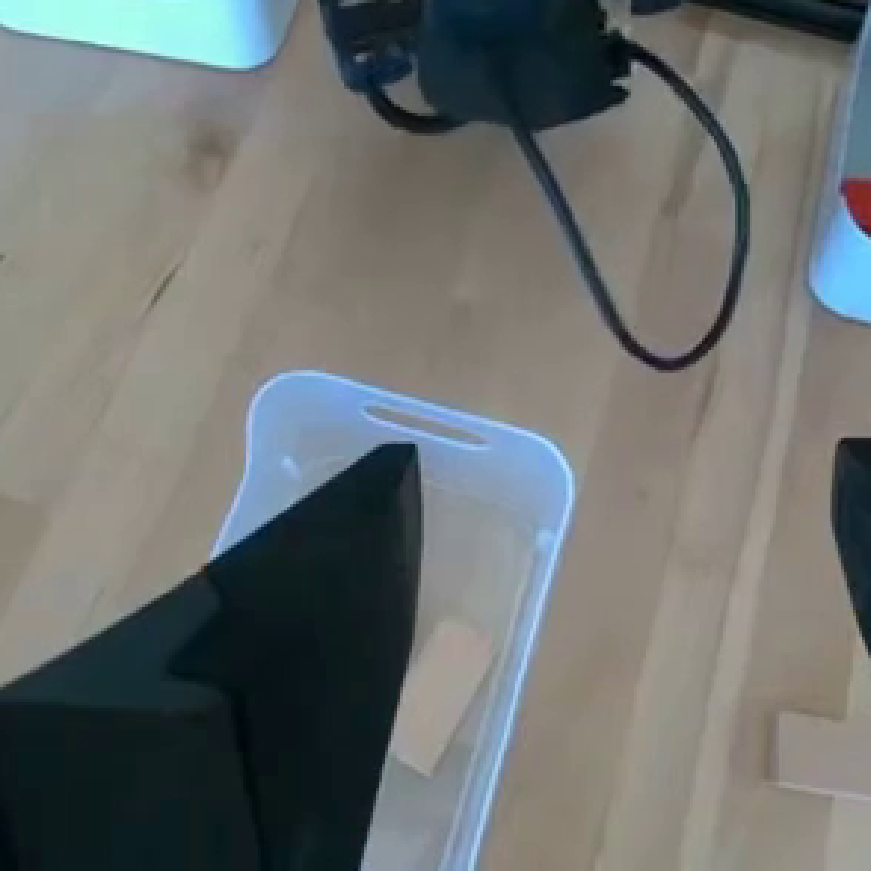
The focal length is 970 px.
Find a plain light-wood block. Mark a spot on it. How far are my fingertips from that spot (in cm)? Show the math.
Where the fingertips would meet: pixel (631, 496), depth ≈ 10.9 cm
Plain light-wood block: pixel (457, 653), depth ≈ 42.2 cm
Ahead = object depth − fingertip depth = 42.2 − 10.9 = 31.3 cm
Right of the fingertips ≈ -4.6 cm
Down from the fingertips ≈ 12.2 cm
Distance = √(ahead² + right² + down²) = √(31.3² + (-4.6)² + 12.2²) = 33.9 cm
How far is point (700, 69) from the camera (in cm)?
59.0
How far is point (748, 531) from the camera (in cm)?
46.8
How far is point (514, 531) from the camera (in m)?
0.460
